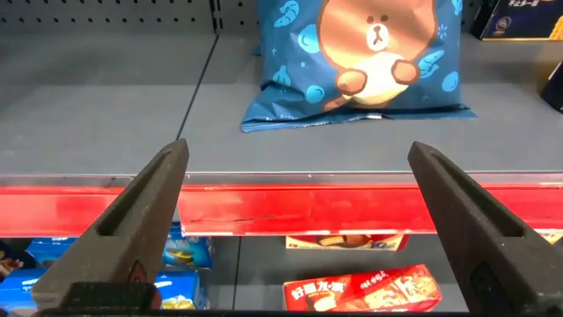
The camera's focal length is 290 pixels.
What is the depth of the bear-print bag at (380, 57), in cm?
23.2
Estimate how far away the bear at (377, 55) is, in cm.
22.5
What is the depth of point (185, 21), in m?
0.405
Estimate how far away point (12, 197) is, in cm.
20.6
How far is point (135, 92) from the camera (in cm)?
29.4
